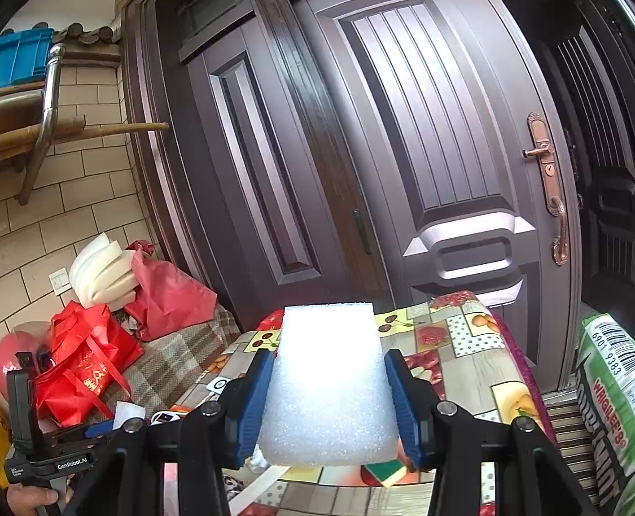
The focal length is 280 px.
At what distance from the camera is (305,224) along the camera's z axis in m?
1.065

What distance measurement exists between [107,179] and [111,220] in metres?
0.208

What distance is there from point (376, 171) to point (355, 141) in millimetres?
133

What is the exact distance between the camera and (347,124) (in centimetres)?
90.2

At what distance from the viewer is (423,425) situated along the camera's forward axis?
2.51 inches

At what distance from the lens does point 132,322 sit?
2.729ft

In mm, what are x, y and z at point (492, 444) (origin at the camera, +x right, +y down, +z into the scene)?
(50, 52, 54)

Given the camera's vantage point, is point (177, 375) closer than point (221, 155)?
Yes

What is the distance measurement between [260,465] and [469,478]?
1.470 ft

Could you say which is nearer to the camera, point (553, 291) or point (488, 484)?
point (488, 484)

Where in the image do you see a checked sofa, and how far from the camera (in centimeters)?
[175,361], 78.5 centimeters

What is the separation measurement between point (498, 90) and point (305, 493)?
119.7 cm

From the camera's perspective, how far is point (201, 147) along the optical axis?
1091mm

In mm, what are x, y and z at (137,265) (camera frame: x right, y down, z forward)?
(-593, 11, 770)

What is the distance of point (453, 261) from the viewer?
2.986 ft

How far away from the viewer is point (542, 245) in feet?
2.490

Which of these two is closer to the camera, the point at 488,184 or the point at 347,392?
the point at 347,392

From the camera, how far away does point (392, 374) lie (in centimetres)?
9.7

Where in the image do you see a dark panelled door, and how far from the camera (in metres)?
(444,159), 0.824 metres
